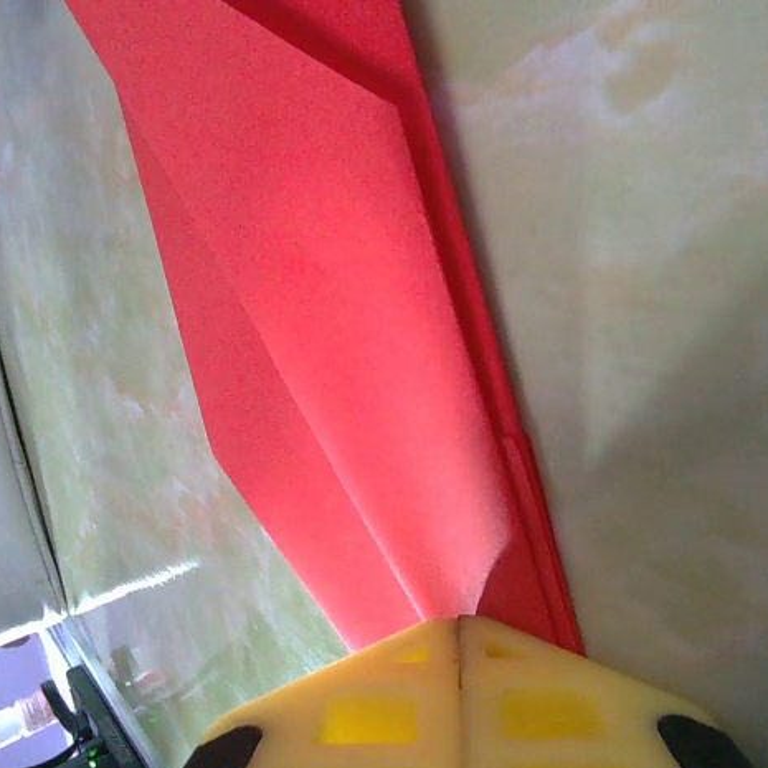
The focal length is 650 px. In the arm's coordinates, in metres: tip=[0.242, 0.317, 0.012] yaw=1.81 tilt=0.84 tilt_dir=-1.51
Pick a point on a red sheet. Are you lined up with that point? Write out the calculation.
Red sheet: pixel (349, 367)
Spot straight below the gripper: (474, 640)
Gap right in the picture: about -0.019 m
Gap up in the picture: about 0.040 m
Picture right, in the arm's axes = (cos(yaw), sin(yaw)) = (cos(1.81), sin(1.81)) = (-0.237, 0.972)
Picture up, in the arm's axes = (-sin(yaw), cos(yaw)) = (-0.972, -0.237)
Move = gap right * picture right + gap up * picture up = -0.019 * (-0.237, 0.972) + 0.040 * (-0.972, -0.237) = (-0.034, -0.028) m
Goal = tip + move = (0.242, 0.317) + (-0.034, -0.028) = (0.208, 0.289) m
Length of the move = sqrt((-0.034)^2 + (-0.028)^2) = 0.044 m
Lined up (within 0.02 m)? 0.044 >= 0.02, so no
